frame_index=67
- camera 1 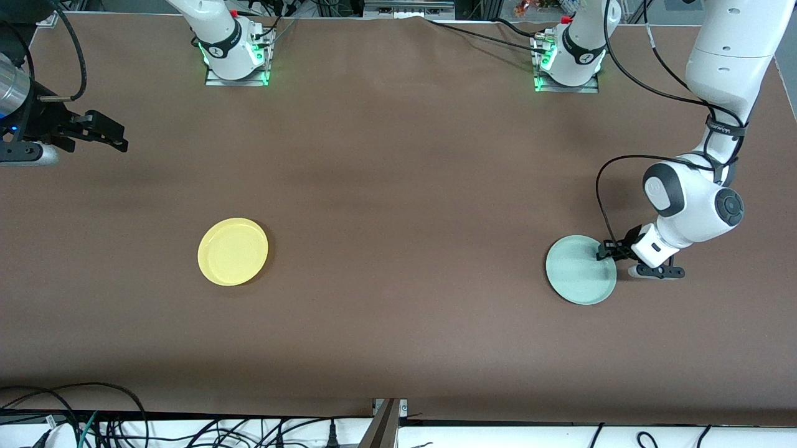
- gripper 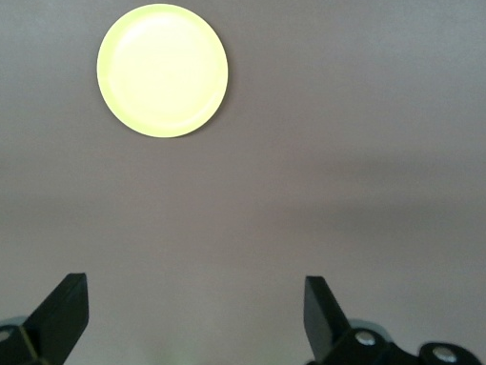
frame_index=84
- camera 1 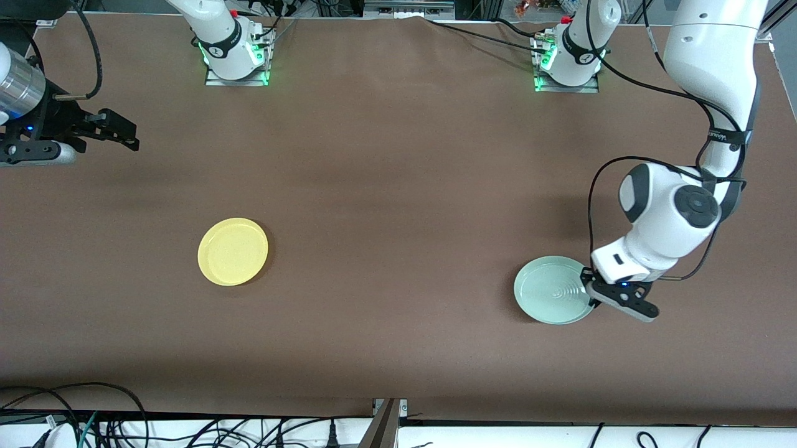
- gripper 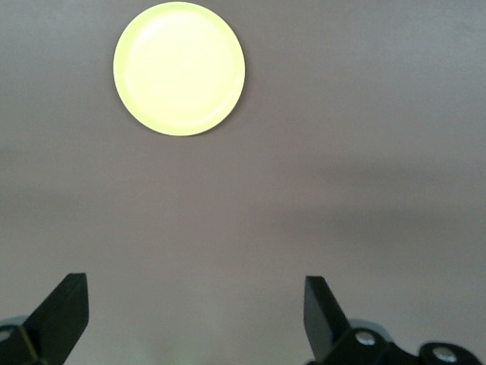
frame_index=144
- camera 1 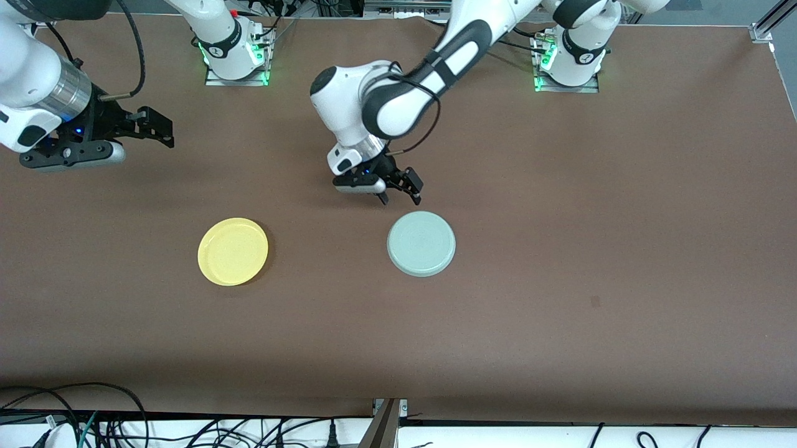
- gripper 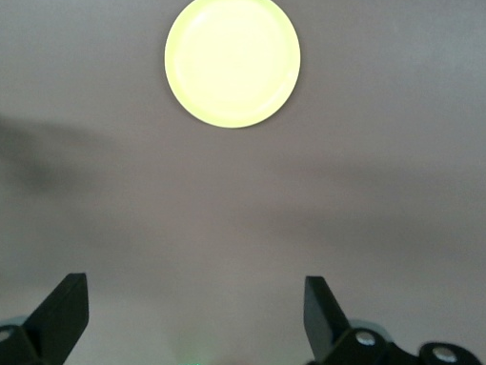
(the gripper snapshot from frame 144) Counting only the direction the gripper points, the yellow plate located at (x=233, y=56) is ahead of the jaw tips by 369 millimetres.
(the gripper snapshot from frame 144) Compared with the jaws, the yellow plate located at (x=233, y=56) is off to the right.
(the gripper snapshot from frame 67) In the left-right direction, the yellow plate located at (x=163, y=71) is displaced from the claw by 73 millimetres to the left.
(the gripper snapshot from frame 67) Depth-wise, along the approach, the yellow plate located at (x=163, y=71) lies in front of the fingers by 386 millimetres.
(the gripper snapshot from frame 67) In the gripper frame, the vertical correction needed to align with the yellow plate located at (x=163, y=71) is 130 millimetres up.
